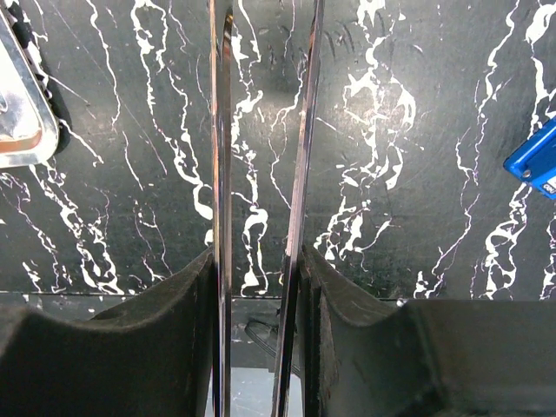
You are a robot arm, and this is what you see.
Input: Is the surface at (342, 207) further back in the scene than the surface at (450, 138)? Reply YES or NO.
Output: YES
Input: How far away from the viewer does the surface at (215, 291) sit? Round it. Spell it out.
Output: Twelve centimetres
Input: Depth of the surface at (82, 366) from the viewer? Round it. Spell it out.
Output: Four centimetres
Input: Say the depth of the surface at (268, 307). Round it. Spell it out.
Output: Thirty-seven centimetres
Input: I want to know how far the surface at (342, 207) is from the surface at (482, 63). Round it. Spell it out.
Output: Fourteen centimetres
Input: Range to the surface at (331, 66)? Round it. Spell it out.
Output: Twenty-four centimetres
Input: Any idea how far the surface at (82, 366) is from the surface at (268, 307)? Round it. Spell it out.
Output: Thirty-four centimetres
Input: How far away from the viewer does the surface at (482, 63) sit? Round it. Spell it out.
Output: Twenty-three centimetres
